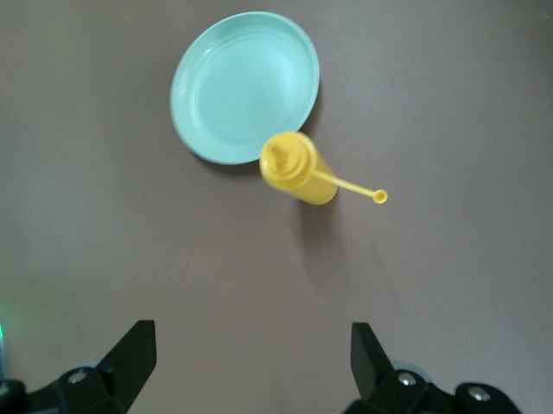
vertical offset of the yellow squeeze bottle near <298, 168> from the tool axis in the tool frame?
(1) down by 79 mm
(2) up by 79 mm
2

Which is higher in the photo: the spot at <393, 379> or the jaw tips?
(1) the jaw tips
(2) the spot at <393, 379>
1

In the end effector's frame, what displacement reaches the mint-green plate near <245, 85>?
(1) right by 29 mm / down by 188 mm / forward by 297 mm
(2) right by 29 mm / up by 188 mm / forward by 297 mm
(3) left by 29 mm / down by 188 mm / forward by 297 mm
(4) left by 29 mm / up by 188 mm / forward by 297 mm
4

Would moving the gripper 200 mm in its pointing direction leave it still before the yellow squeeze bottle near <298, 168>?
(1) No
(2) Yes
1

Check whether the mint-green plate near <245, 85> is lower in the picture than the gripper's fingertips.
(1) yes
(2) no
2

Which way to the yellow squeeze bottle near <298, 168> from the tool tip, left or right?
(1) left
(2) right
2

